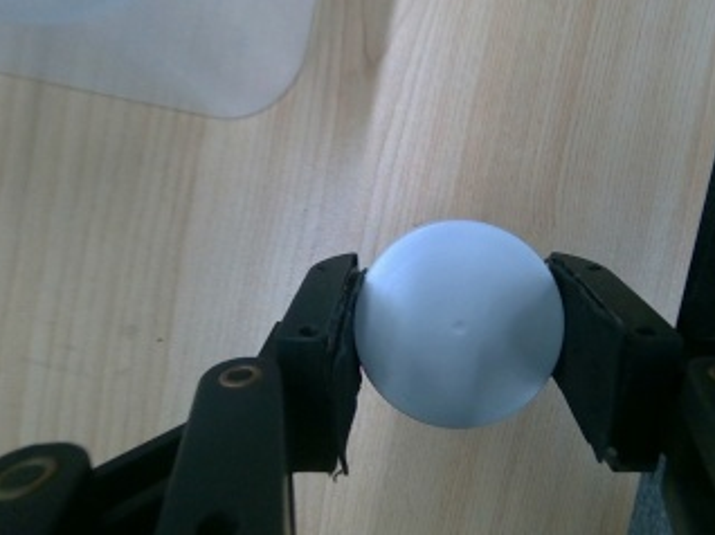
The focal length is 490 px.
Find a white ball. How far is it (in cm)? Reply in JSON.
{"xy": [459, 313], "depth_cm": 8.6}
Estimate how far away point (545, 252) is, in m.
0.175
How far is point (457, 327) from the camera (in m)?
0.086
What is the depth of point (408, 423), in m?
0.179
